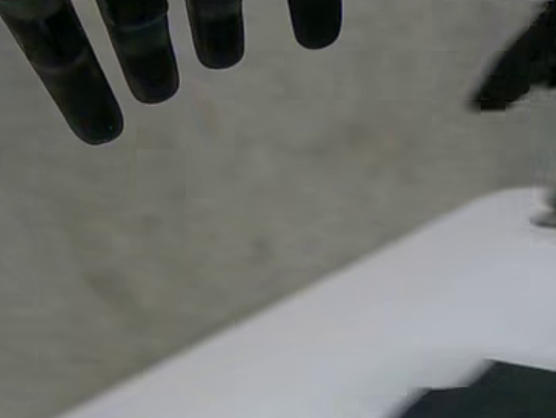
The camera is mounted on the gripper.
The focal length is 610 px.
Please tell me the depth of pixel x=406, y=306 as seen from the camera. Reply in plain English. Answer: Maybe 61.8 centimetres.
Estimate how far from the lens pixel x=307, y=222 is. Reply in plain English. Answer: Roughly 77.0 centimetres from the viewpoint.
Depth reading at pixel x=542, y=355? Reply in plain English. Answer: About 44.1 centimetres.
